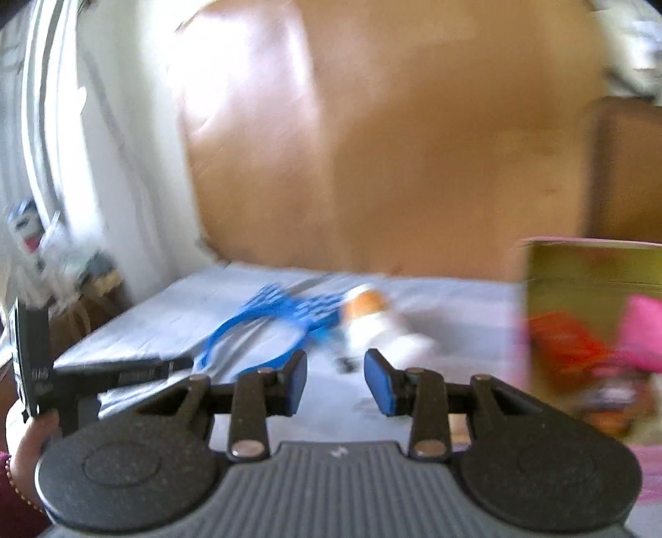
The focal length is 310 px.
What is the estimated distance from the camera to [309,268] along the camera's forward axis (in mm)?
505

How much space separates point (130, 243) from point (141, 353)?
1.528ft

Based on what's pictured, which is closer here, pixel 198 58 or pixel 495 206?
pixel 495 206

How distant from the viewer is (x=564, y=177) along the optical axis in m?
0.276

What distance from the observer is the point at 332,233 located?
1.478ft

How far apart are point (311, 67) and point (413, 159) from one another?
0.607 feet

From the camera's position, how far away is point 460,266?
1.294 ft

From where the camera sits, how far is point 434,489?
44 millimetres

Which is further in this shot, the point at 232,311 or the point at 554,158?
the point at 232,311

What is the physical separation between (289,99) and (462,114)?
0.230 m

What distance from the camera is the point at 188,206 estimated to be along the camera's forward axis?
1.879 ft

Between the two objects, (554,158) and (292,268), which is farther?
(292,268)

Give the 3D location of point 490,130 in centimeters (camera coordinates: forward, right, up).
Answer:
(28.8, 17.3, 18.0)

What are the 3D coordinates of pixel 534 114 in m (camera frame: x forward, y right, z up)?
(0.254, 0.220, 0.194)

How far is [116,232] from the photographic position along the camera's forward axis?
604 mm

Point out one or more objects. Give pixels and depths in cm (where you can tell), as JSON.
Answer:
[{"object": "bottle", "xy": [372, 318], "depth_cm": 24.6}, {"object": "tin", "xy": [578, 264]}, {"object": "pink packet", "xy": [641, 331]}, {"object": "blue band", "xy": [283, 315]}, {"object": "white curtain", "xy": [123, 164], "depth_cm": 57.7}, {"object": "wooden board", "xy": [393, 145], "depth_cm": 34.4}]

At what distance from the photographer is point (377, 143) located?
350mm

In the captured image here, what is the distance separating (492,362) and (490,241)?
0.647 feet
